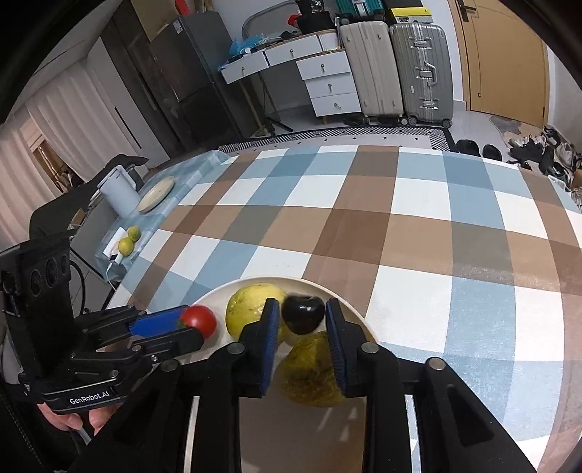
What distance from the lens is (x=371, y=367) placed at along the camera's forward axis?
0.066 m

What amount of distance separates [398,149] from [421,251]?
162 millimetres

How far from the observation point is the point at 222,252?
0.736ft

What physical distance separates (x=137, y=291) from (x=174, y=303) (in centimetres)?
9.5

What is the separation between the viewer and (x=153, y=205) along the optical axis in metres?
0.593

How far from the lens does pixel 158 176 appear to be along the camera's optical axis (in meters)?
0.865

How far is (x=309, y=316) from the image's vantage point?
0.105 m

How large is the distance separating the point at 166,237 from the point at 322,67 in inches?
51.51

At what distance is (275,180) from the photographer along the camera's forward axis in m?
0.279

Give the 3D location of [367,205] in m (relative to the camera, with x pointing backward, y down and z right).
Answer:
(-0.200, -0.043, 0.063)

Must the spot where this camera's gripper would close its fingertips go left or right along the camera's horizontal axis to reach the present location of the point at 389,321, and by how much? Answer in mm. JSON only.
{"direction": "right", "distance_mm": 56}

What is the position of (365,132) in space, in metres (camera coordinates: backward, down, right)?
(-1.119, -0.682, 0.373)

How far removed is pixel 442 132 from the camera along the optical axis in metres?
0.916

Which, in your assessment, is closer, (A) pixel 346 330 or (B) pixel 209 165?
(A) pixel 346 330

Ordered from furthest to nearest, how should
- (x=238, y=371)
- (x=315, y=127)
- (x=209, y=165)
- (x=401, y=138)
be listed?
(x=315, y=127) → (x=401, y=138) → (x=209, y=165) → (x=238, y=371)

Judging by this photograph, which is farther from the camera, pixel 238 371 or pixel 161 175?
pixel 161 175

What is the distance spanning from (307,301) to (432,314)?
3.34 inches

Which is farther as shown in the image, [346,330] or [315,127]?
[315,127]

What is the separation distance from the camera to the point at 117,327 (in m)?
0.114

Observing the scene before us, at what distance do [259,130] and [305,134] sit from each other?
54.9 centimetres

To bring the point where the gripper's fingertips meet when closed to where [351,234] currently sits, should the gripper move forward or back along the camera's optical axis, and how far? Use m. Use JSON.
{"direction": "forward", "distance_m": 0.056}

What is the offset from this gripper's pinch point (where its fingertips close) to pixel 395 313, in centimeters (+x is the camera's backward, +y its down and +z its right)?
(-0.4, 0.4, 6.1)

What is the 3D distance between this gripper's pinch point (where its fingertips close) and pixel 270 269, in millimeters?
69

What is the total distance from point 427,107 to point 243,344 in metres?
1.404

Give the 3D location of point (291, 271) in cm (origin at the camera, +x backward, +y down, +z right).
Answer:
(-18.1, 1.7, -0.8)

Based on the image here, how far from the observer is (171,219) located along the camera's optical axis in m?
0.322

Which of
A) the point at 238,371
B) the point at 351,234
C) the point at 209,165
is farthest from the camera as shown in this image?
the point at 209,165
